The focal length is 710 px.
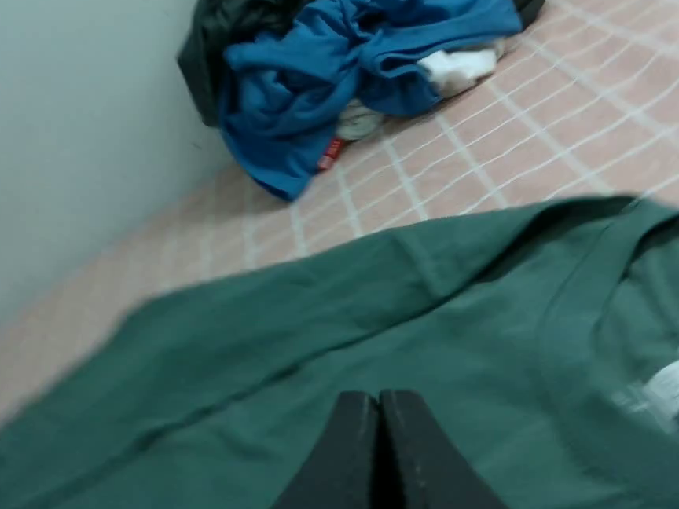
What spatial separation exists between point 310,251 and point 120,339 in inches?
7.32

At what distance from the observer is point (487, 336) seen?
34.9 centimetres

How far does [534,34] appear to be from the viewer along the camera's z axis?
0.602 meters

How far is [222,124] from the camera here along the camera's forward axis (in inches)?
24.69

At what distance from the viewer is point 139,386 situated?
0.506 meters

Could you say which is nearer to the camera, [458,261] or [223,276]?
[458,261]

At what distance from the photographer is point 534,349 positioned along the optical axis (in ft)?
1.061

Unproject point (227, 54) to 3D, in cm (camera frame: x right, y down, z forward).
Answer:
(-9.5, -16.9, 60.8)

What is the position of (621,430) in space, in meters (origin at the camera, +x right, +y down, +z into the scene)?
(0.108, 0.067, 0.271)

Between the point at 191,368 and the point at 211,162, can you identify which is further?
the point at 211,162

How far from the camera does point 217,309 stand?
0.501 m

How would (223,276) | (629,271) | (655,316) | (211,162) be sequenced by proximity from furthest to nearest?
(211,162) > (223,276) > (629,271) > (655,316)

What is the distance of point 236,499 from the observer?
0.381m

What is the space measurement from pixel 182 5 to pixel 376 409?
2.216 ft

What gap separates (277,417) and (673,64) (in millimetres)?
327

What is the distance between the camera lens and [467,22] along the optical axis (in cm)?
57.8

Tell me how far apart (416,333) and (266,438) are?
104 mm

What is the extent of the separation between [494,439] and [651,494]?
71 mm

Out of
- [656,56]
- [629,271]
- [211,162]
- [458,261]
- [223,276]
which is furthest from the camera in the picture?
[211,162]

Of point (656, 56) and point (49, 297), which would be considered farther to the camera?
point (49, 297)

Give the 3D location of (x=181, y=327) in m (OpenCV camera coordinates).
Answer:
(-0.113, 0.053, 0.512)

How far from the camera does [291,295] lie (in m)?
0.469

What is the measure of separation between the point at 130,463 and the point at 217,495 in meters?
0.098
